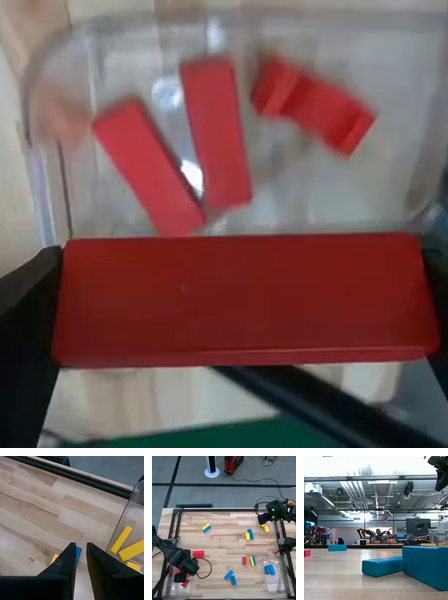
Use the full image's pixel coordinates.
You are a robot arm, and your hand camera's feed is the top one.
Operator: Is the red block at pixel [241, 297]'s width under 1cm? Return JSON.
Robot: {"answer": false}
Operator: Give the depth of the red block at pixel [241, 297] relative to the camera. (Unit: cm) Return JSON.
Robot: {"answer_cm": 9.5}
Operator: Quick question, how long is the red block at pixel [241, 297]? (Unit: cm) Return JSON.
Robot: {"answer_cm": 7.4}
